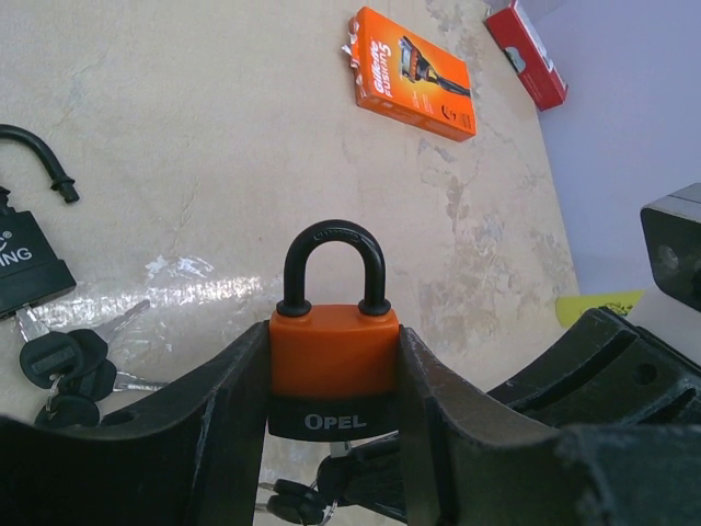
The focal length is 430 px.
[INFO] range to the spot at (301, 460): 33 cm.
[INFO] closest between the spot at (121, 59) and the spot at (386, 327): The spot at (386, 327).
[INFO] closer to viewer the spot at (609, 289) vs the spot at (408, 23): The spot at (408, 23).
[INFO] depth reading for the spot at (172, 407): 8 cm.
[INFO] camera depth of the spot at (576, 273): 74 cm.
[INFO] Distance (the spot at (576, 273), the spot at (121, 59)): 72 cm.
